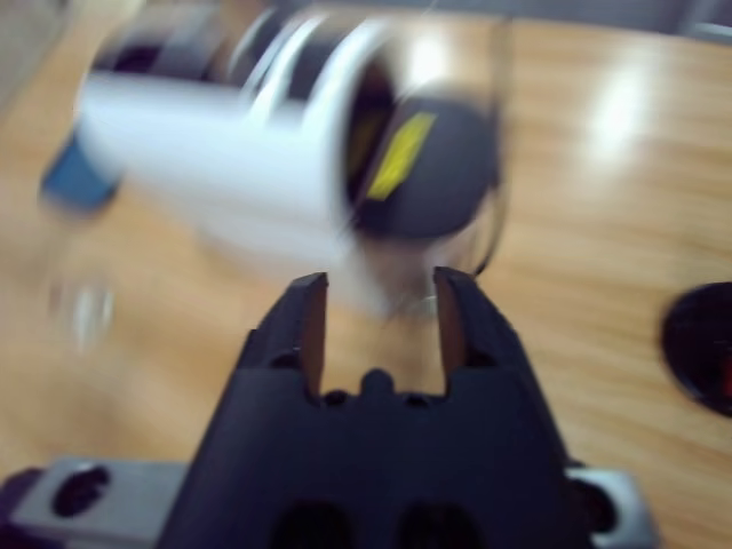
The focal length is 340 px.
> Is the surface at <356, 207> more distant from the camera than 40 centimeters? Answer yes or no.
no
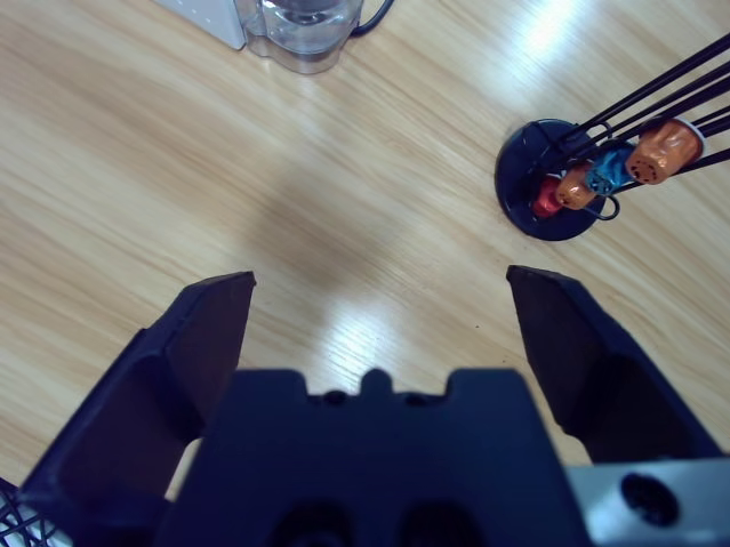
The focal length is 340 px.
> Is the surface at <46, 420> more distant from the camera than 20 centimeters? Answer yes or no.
yes
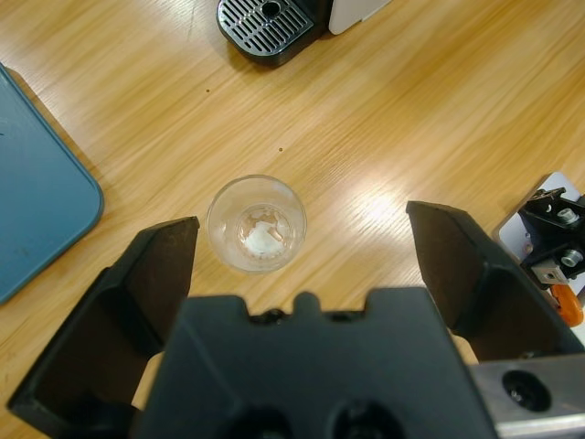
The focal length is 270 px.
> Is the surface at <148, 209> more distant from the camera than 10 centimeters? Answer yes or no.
yes
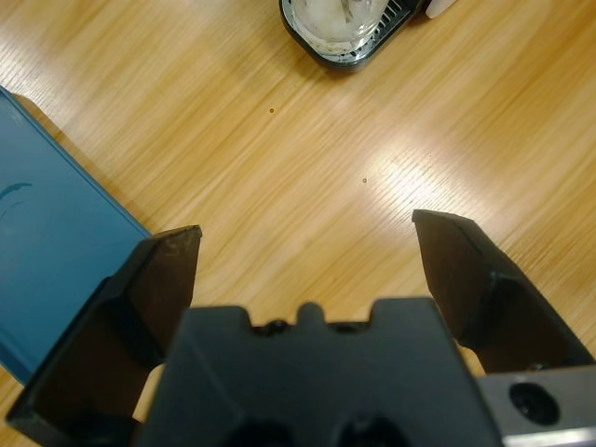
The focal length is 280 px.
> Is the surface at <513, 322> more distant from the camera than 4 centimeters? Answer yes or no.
yes
